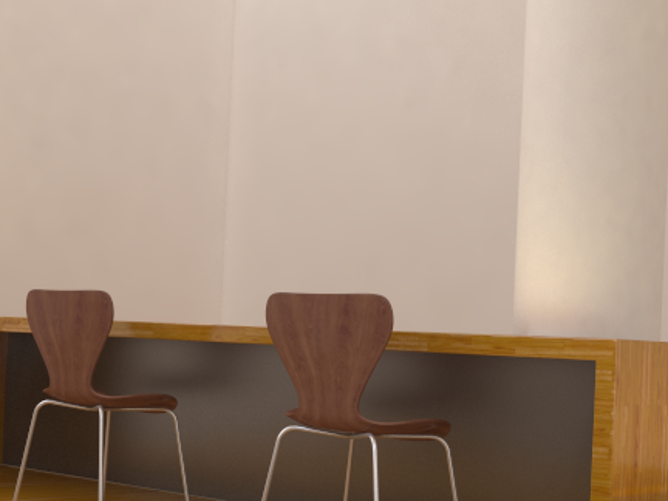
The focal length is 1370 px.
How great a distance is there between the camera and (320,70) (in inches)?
276

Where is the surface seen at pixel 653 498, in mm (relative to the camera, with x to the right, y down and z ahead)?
(720, 565, 3178)

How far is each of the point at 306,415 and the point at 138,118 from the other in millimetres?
3802

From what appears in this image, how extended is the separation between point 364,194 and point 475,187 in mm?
639

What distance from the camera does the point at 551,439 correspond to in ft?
13.0

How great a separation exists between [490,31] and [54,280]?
2.32 m

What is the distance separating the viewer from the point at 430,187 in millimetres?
6525

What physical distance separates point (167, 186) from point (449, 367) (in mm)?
3152

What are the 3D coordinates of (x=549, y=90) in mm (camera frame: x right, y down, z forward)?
(623, -464, 4127)

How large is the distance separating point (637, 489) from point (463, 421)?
42.1 inches

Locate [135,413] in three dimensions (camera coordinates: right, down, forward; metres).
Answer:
(-0.74, 0.61, 5.07)

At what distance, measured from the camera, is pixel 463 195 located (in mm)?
6407

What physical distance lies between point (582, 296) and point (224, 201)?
359 cm

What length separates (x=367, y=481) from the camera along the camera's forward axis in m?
4.36

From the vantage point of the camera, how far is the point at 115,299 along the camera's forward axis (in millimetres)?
6741

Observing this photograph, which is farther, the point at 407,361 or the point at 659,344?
the point at 407,361

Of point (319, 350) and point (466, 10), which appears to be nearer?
point (319, 350)

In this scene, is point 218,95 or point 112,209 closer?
point 112,209

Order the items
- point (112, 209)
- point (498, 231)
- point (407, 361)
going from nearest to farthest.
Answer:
point (407, 361) → point (498, 231) → point (112, 209)

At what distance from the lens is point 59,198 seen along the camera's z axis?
6473mm

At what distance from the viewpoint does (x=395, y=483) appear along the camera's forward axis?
14.1 ft

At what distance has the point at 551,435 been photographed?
156 inches

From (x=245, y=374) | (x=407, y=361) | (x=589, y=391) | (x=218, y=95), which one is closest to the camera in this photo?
(x=589, y=391)
